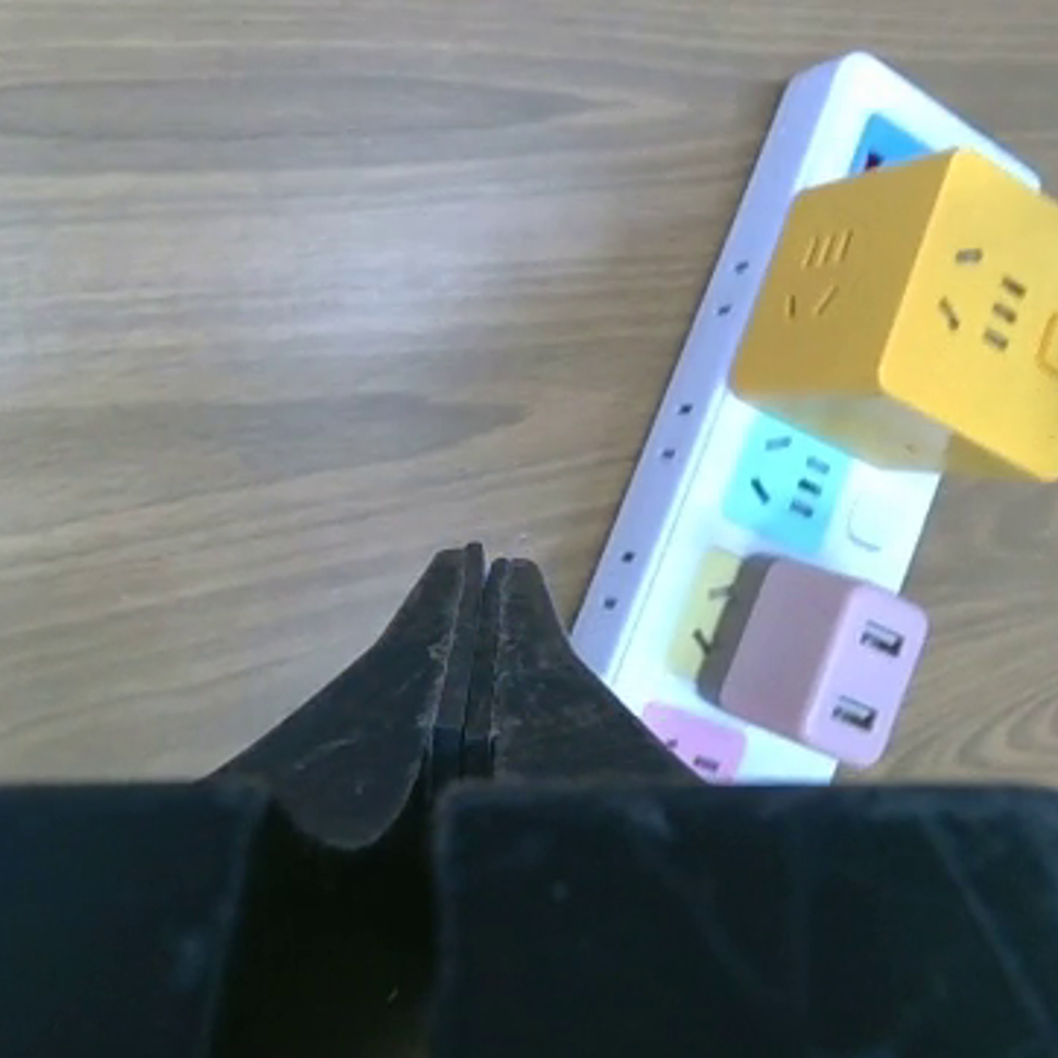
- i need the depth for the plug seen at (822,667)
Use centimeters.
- Approx. 25.3 centimeters
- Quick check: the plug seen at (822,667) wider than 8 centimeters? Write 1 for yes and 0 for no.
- 0
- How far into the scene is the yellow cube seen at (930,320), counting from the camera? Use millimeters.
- Approx. 241 millimeters
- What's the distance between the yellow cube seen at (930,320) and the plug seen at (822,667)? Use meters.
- Approx. 0.079 meters
